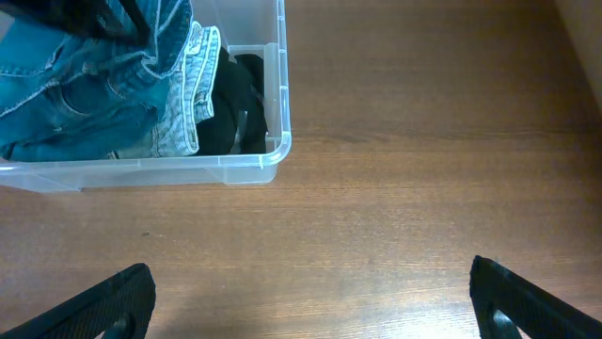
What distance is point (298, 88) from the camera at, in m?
0.500 m
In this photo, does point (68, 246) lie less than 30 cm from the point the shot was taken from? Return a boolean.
false
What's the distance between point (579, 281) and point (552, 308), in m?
0.504 m
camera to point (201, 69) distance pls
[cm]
36.9 cm
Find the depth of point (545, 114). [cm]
50.5 cm
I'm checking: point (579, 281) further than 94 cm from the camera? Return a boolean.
false
